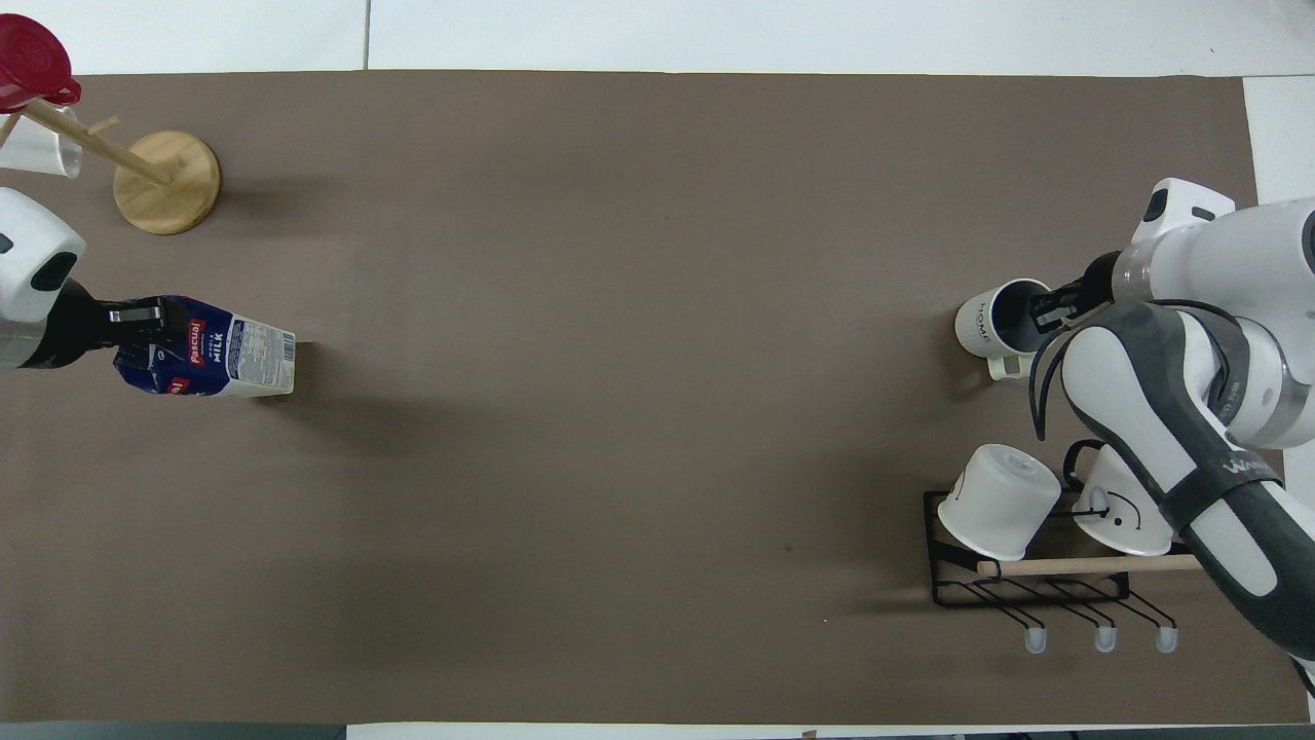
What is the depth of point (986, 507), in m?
0.700
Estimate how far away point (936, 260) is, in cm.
87.5
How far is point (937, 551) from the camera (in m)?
0.818
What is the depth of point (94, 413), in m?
0.849
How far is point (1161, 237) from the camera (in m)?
0.576
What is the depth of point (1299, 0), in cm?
91.1
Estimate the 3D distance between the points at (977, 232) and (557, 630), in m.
0.704
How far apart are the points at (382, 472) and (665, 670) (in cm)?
40.8
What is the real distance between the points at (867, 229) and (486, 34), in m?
0.550
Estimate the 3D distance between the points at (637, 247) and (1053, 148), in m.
0.537
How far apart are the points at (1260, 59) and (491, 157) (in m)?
0.991
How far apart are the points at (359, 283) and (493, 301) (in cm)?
16.7
